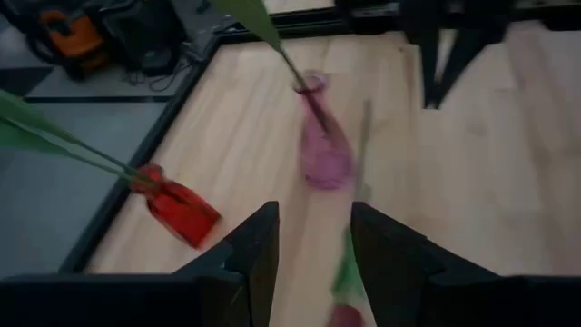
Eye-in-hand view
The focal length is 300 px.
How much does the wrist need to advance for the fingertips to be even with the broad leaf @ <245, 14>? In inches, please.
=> About 7.1 inches
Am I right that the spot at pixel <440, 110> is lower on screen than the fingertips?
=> No
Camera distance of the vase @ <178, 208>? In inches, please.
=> About 12.8 inches
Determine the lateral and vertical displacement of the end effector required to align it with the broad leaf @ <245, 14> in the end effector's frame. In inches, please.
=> 2.0 inches to the left; 3.6 inches up
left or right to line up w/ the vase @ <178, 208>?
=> Left
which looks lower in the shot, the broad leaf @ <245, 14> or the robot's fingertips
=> The robot's fingertips
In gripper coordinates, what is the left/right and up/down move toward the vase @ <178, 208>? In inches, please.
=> 5.4 inches to the left; 3.9 inches down
